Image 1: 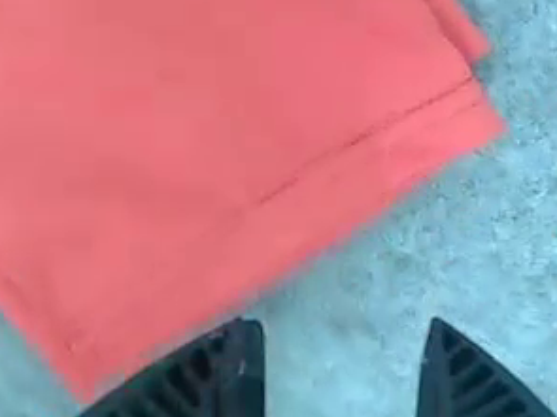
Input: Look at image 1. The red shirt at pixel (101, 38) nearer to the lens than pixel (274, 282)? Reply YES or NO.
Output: YES
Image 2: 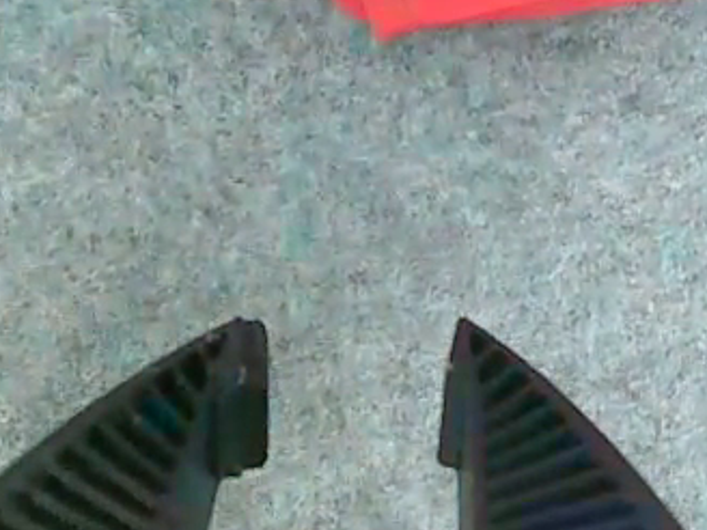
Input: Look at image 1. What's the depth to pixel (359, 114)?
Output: 0.220 meters
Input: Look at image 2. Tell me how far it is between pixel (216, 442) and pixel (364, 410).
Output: 0.143 meters
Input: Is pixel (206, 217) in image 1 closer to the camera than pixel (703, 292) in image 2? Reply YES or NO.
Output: YES
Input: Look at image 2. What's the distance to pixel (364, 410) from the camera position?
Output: 0.260 meters
